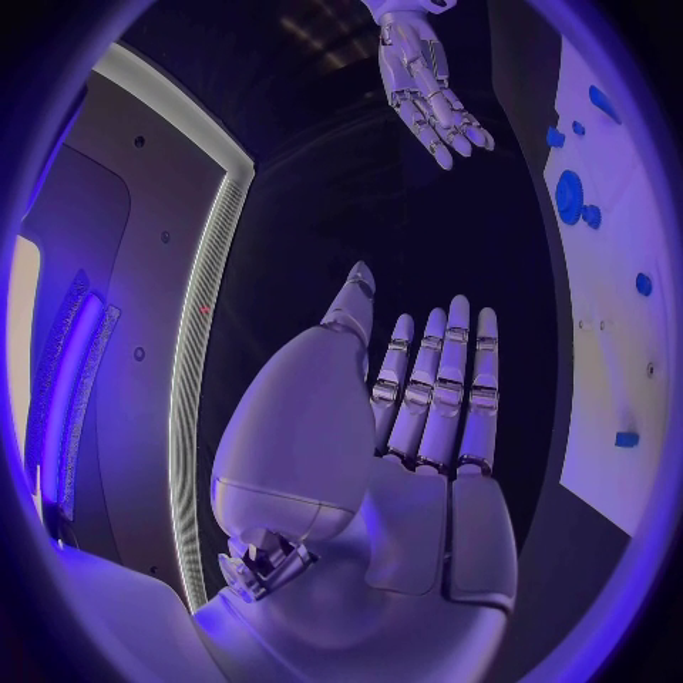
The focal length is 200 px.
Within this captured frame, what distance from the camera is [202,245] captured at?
3.581 feet

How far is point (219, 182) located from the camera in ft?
3.778

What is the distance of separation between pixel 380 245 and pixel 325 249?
22.4 centimetres

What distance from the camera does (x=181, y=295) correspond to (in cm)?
98.9

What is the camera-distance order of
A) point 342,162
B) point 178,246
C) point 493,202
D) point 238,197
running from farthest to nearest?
1. point 238,197
2. point 178,246
3. point 342,162
4. point 493,202

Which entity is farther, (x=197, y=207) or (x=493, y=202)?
(x=197, y=207)

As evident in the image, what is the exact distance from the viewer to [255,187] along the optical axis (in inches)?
49.43

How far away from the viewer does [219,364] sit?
984 millimetres

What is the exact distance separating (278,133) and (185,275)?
1.056 meters

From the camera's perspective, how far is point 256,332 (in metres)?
0.834

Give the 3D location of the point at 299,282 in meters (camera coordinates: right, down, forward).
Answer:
(-0.176, -0.188, 0.742)

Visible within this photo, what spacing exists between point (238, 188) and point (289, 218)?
909 mm

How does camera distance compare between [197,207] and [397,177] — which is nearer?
[397,177]

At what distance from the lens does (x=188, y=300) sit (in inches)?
40.42

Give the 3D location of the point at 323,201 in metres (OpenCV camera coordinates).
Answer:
(-0.090, -0.490, 0.766)

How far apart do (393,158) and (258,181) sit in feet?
3.824

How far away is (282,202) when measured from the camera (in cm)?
95.2

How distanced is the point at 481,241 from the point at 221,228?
5.192ft

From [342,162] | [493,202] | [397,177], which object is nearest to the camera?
[493,202]

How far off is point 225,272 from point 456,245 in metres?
1.362

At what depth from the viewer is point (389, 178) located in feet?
2.011

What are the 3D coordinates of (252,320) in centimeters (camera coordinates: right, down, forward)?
(-43.7, -8.2, 86.9)
